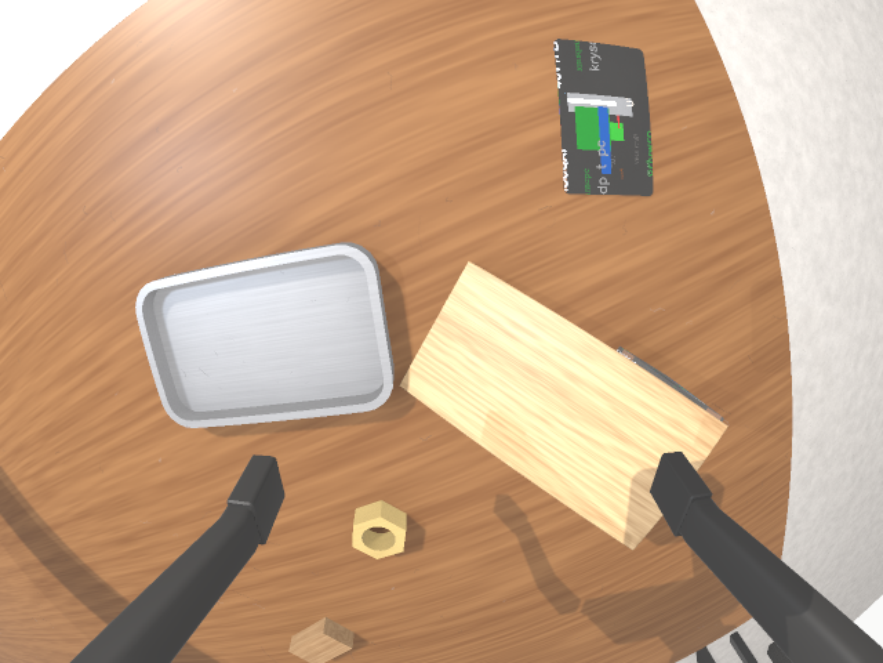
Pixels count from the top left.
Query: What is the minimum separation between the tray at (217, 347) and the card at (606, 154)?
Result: Roughly 4.1 inches
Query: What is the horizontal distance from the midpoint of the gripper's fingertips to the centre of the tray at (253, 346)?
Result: Roughly 3.8 inches
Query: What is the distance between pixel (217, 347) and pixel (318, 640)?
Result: Roughly 9.5 inches
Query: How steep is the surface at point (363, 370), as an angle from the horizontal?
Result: Roughly 0°
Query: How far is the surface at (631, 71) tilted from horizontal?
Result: Roughly 0°
